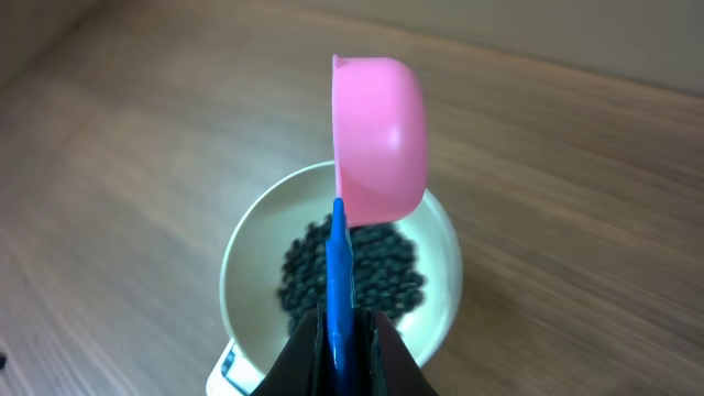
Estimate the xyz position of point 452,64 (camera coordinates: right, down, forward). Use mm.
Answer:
(126, -161, 430)

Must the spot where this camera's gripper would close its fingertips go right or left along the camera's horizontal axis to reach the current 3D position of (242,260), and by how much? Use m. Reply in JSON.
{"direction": "left", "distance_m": 0.083}

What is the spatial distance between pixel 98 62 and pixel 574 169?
29.13 inches

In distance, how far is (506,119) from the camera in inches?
14.97

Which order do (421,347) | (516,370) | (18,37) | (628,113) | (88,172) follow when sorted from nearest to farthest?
(421,347), (516,370), (628,113), (88,172), (18,37)

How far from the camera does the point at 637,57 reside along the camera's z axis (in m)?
0.347

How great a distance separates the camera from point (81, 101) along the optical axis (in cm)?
57.5

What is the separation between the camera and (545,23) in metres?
0.369

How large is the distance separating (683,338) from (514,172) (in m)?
0.179

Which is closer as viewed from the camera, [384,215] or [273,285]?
[384,215]

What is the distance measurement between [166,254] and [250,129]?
18.2 cm

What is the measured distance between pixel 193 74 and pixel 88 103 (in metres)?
0.188

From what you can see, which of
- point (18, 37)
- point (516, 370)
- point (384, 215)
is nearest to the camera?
point (384, 215)

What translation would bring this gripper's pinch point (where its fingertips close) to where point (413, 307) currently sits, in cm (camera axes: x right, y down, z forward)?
(5.1, 5.1, 18.4)

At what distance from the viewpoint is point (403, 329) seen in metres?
0.276

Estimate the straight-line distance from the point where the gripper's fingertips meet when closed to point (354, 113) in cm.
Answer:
7.1

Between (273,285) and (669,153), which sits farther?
(669,153)

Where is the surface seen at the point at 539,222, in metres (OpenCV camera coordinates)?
(0.176, 0.023, 0.326)

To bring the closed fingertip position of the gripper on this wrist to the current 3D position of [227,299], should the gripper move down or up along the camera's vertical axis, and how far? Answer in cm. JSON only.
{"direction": "down", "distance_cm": 3.8}

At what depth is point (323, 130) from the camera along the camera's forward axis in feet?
1.417

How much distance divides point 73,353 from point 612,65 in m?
0.646

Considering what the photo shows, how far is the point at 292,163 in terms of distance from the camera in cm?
42.1

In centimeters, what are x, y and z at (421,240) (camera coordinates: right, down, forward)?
(6.0, 3.5, 29.2)

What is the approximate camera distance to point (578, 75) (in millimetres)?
383

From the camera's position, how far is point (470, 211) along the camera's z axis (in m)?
0.345

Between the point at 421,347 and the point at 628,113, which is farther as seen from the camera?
the point at 628,113

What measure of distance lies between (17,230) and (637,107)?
0.761m
